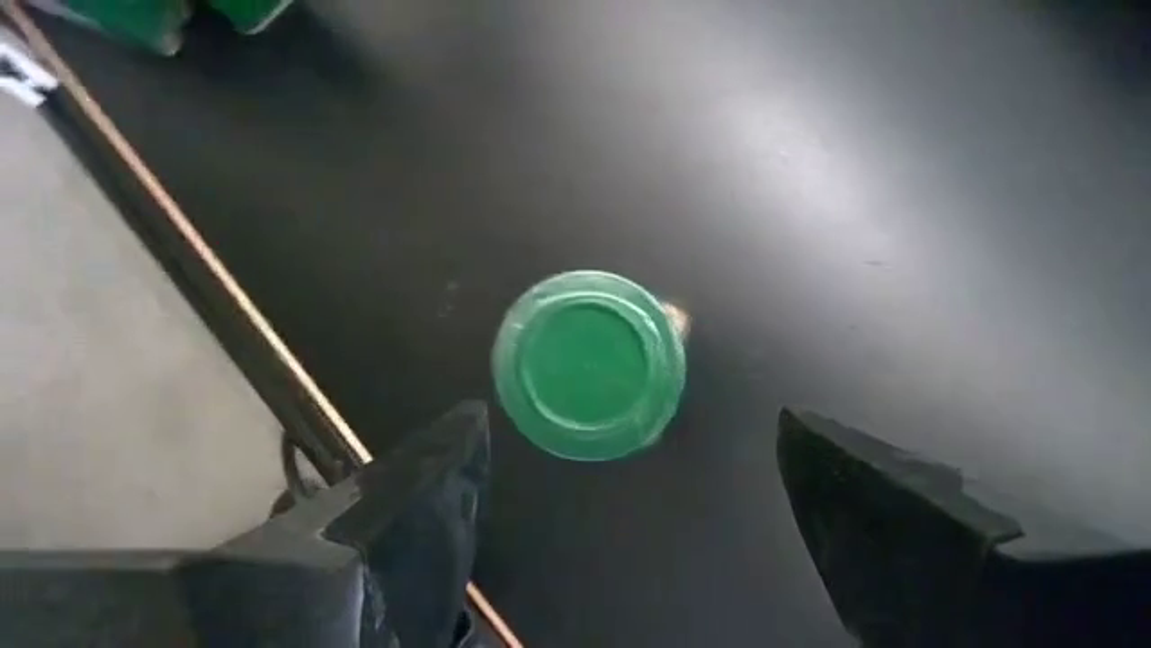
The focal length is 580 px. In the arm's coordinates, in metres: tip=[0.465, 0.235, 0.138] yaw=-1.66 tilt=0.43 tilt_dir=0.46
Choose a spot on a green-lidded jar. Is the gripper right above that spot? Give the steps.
Green-lidded jar: pixel (585, 404)
Spot straight below the gripper: (652, 409)
Offset right in the picture ≈ -0.015 m
Offset up in the picture ≈ 0.001 m
Picture right, in the arm's axes = (cos(yaw), sin(yaw)) = (cos(-1.66), sin(-1.66)) = (-0.089, -0.996)
Picture up, in the arm's axes = (-sin(yaw), cos(yaw)) = (0.996, -0.089)
Move = offset right × picture right + offset up × picture up = -0.015 × (-0.089, -0.996) + 0.001 × (0.996, -0.089) = (0.002, 0.015) m
Target = tip + move = (0.465, 0.235) + (0.002, 0.015) = (0.467, 0.250) m
Distance to move = √(0.002² + 0.015²) = 0.015 m
Lined up (within 0.02 m)? 0.015 < 0.02, so yes
